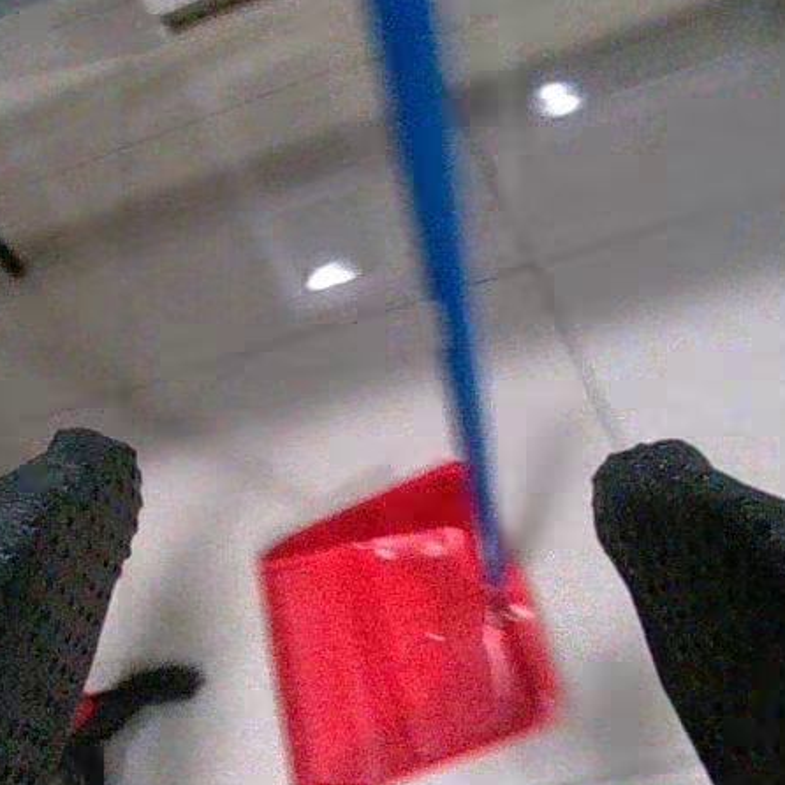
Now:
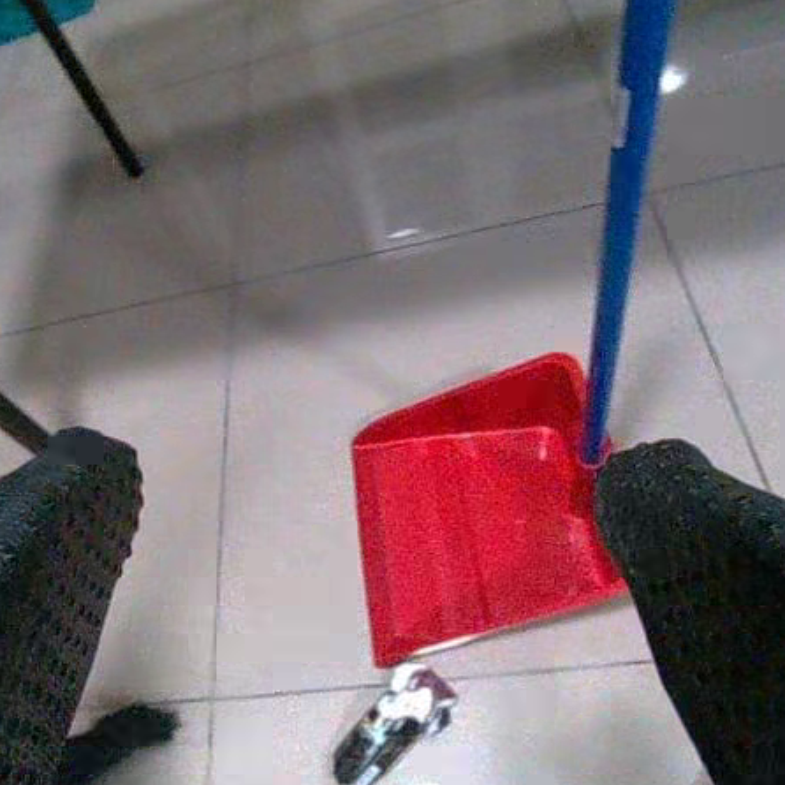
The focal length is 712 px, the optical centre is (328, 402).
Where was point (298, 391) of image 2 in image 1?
[201, 508]
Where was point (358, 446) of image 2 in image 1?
[268, 565]
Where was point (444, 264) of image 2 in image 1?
[341, 356]
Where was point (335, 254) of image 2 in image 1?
[229, 351]
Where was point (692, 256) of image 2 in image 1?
[584, 334]
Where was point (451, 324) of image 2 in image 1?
[353, 422]
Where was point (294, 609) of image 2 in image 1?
[212, 761]
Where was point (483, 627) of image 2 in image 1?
[407, 769]
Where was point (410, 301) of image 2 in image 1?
[310, 399]
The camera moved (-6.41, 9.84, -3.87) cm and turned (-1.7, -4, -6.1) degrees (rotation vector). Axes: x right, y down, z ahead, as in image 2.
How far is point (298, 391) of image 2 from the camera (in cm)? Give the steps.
In image 1: (201, 508)
Lens distortion: small
Corrected for the turn = (201, 508) rotated by (1.7, 4, 6.1) degrees = (243, 474)
Parallax in y = 474 − 391 = 83 px
Pixels from centre = 474 − 402 = 72 px
Depth = (focal length × move down − pixels from centre × move ahead) ÷ parallax = (712 × 9.84 − 72 × (-3.87)) ÷ 83 = (7006.08 − (-278.64)) ÷ 83 = 7284.72 ÷ 83 = 87.8 cm
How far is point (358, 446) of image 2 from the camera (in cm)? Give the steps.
In image 1: (268, 565)
Lens distortion: small
Corrected for the turn = (268, 565) rotated by (1.7, 4, 6.1) degrees = (302, 538)
Parallax in y = 538 − 446 = 92 px
Pixels from centre = 538 − 402 = 136 px
Depth = (focal length × move down − pixels from centre × move ahead) ÷ parallax = (712 × 9.84 − 136 × (-3.87)) ÷ 92 = (7006.08 − (-526.32)) ÷ 92 = 7532.4 ÷ 92 = 81.9 cm
